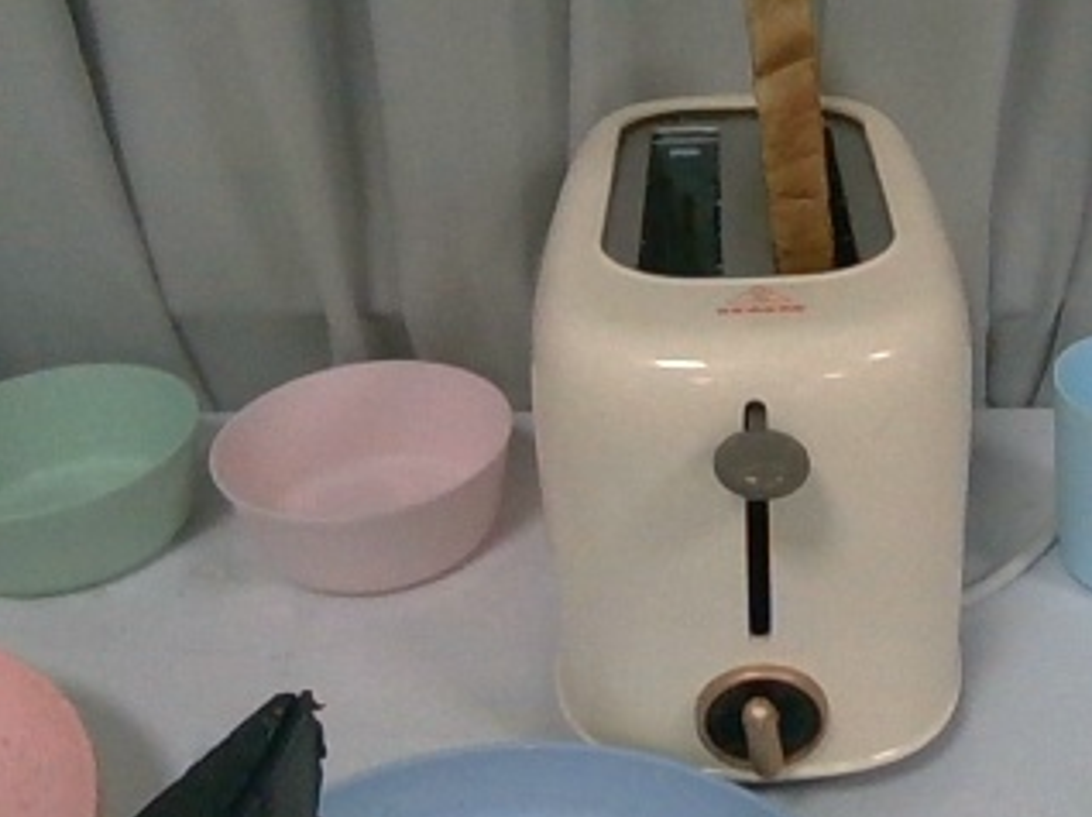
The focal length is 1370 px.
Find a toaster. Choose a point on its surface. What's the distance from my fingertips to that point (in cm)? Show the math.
Where the fingertips would meet: at (819, 701), depth: about 10.0 cm
Toaster: at (753, 430), depth: about 36.0 cm
Forward = object depth - fingertip depth = 36.0 - 10.0 = 26.0 cm
Right of the fingertips: about 0.3 cm
Down from the fingertips: about -1.3 cm
Distance = sqrt(forward^2 + right^2 + down^2) = sqrt(26.0^2 + 0.3^2 + (-1.3)^2) = 26.0 cm
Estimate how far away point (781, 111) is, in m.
0.417
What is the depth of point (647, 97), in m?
0.553
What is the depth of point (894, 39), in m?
0.523
